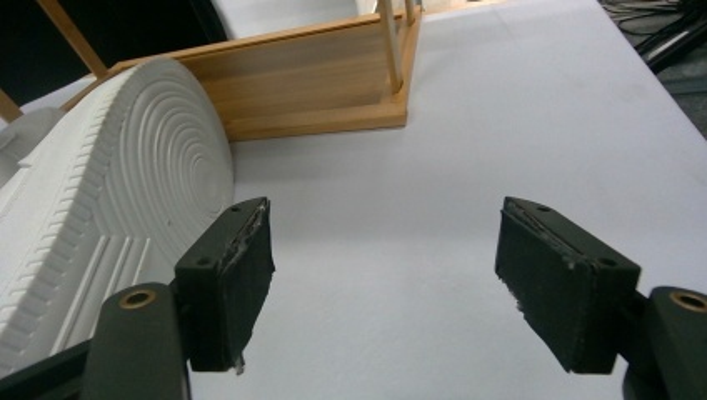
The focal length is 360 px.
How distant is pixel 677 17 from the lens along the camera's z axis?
1.466 m

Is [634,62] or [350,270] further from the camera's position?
[634,62]

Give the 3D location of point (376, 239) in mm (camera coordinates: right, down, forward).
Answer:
(13, 23, 209)

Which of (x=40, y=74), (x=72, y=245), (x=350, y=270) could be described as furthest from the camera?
(x=40, y=74)

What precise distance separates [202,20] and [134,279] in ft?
5.818

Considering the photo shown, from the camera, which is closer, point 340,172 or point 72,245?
point 72,245

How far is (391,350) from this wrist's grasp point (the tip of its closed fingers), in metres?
0.081

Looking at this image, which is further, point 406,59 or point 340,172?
point 406,59

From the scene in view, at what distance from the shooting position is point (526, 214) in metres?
0.090

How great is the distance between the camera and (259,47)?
1.512 ft

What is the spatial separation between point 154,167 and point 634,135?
0.895 feet

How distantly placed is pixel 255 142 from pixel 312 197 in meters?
0.097

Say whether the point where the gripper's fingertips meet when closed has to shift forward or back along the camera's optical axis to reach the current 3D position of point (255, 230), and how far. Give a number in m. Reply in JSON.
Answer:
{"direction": "back", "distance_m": 0.025}

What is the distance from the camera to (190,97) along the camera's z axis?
9.05 inches

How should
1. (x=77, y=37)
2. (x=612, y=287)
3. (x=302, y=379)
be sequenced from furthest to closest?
1. (x=77, y=37)
2. (x=302, y=379)
3. (x=612, y=287)

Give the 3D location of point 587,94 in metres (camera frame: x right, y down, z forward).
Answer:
(0.165, -0.074, 0.253)

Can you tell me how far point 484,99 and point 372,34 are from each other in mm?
183

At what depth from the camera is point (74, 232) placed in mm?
131

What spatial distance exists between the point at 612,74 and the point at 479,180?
0.474 ft

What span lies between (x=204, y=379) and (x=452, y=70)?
292 mm

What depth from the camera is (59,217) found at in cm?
13.0

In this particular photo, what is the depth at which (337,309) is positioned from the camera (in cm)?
18.4

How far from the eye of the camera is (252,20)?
190.2 cm

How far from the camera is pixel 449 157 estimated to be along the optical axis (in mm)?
241

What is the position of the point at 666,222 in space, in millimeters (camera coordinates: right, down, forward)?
(152, 11, 175)

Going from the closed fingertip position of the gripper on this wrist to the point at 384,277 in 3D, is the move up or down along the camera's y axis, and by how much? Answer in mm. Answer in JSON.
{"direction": "down", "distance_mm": 34}

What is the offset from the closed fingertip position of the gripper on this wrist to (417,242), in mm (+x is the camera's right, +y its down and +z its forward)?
(27, 17, 89)
